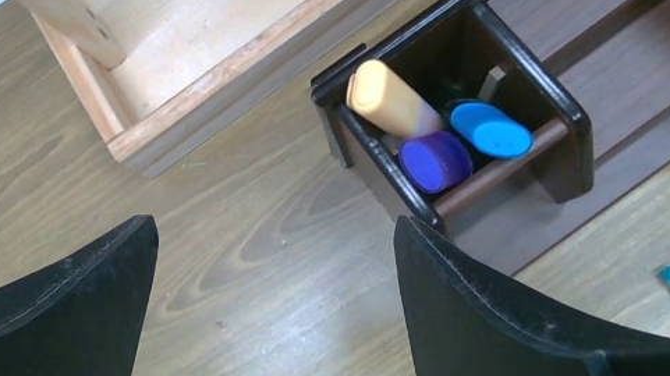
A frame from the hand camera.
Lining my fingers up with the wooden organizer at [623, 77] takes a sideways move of 17.2 cm right.
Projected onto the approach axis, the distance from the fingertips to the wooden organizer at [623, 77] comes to 12.7 cm.
